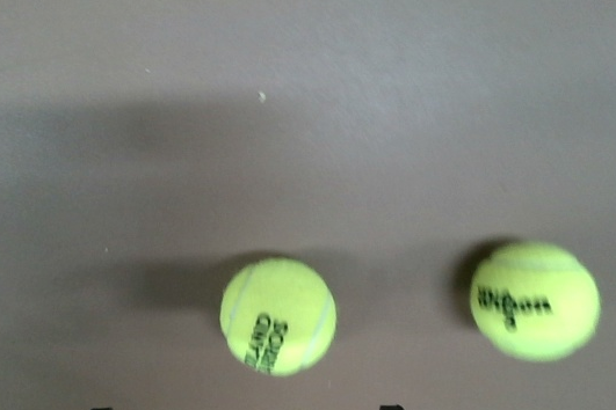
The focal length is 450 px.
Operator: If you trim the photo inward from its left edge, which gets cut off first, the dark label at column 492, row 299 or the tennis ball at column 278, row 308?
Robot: the tennis ball
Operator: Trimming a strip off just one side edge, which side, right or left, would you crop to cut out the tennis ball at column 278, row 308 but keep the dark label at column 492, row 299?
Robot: left
